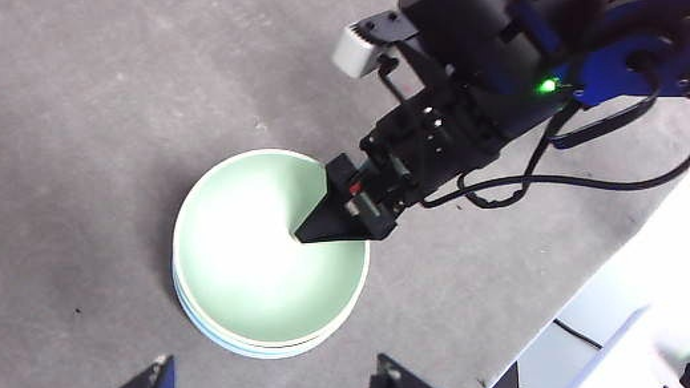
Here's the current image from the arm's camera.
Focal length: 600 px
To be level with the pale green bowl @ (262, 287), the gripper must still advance 0.281 meters.
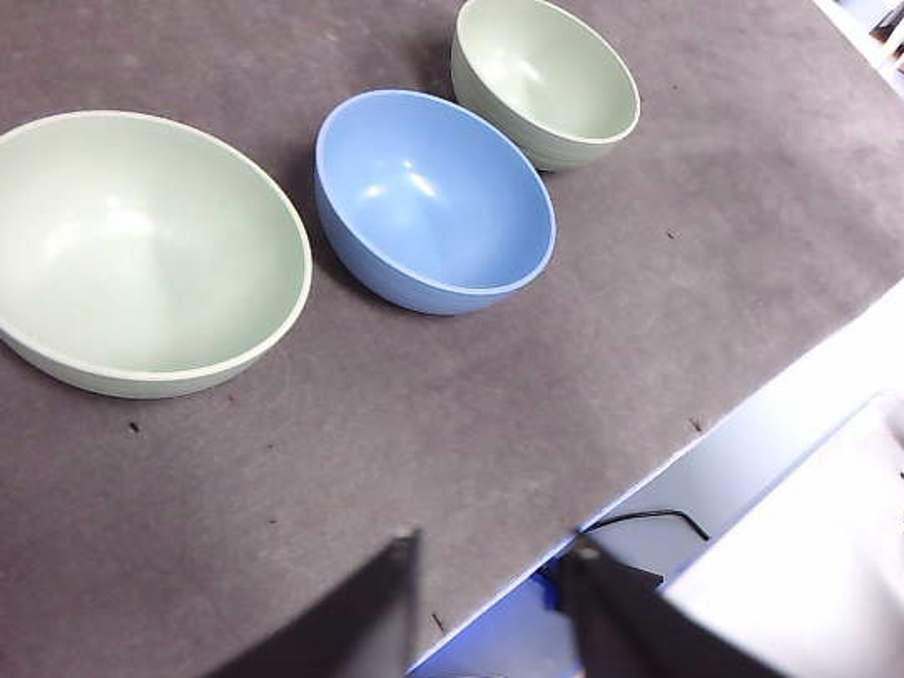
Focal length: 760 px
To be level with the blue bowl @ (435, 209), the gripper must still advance 0.363 meters.
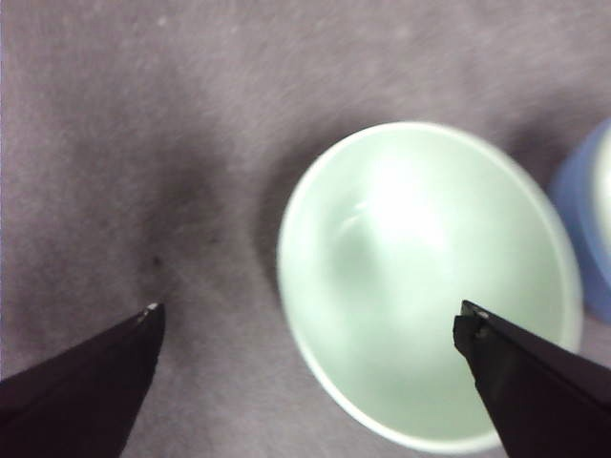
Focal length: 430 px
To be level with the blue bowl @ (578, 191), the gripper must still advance 0.104 meters.
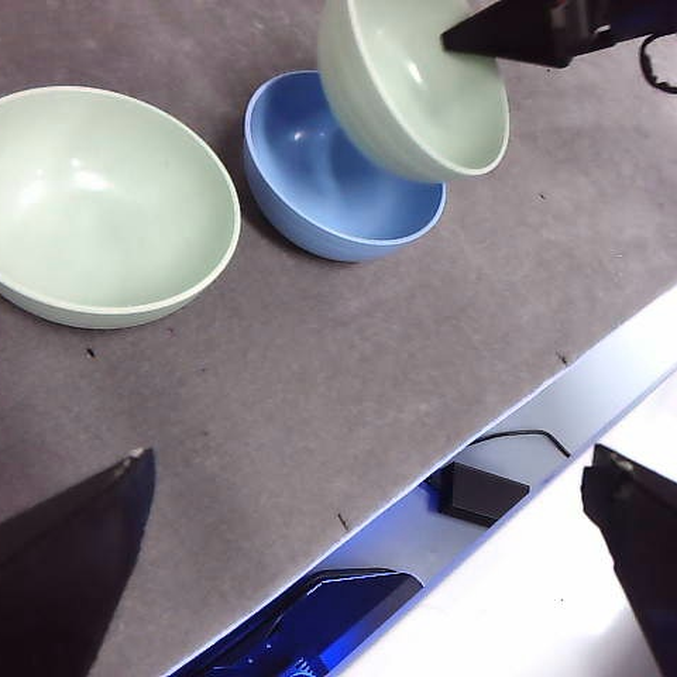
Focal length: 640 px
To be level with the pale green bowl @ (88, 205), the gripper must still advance 0.252 meters.
